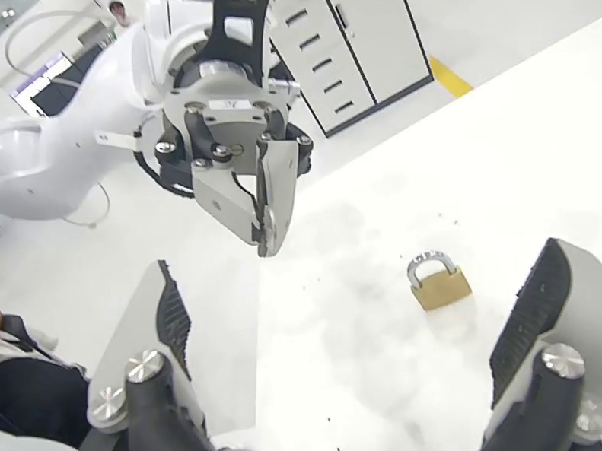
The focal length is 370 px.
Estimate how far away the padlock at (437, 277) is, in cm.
30.0
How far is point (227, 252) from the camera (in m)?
2.199
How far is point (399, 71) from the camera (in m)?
2.079
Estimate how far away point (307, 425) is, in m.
0.310
